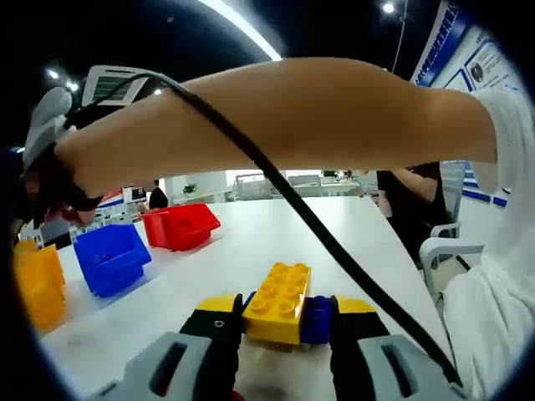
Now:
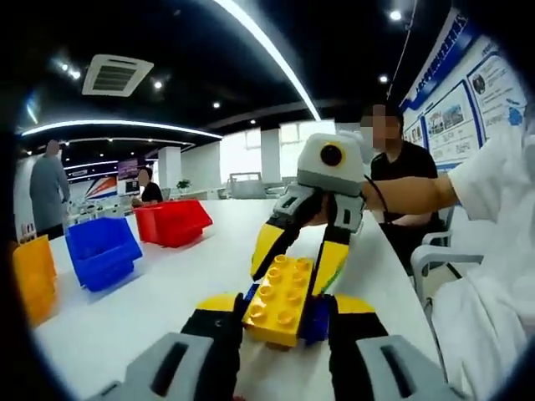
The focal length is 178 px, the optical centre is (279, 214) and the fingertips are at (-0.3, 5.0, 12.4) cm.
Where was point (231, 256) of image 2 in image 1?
[239, 256]
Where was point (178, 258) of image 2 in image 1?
[187, 261]
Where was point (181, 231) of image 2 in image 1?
[190, 235]
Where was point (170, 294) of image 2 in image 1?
[183, 297]
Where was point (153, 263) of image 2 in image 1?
[163, 267]
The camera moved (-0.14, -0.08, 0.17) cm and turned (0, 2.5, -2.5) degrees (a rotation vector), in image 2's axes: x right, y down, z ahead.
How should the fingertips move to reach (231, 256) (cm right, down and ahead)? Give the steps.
Match in image 1: (239, 256)
Lens distortion: small
With the camera's turn undone = (239, 256) rotated by (0, -2.5, 2.5) degrees = (229, 254)
Disparity in x = 229 − 231 = -2 px, too small to triangulate
Estimated depth ≈ 26.4 cm
Right of the camera ≈ -7.6 cm
Down from the camera ≈ 6.6 cm
Offset = (right, down, depth) − fingertips = (-7.6, 6.6, 26.4) − (-0.3, 5.0, 12.4) = (-7.3, 1.6, 14.0) cm
Would the fingertips close on that exact spot? no
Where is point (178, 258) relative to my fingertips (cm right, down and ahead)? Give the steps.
Match in image 1: (187, 261)
Lens distortion: too large to triangulate
Estimated depth ≈ 24.7 cm
Right of the camera ≈ -16.4 cm
Down from the camera ≈ 7.2 cm
Offset = (right, down, depth) − fingertips = (-16.4, 7.2, 24.7) − (-0.3, 5.0, 12.4) = (-16.1, 2.2, 12.3) cm
Would the fingertips close on that exact spot? no
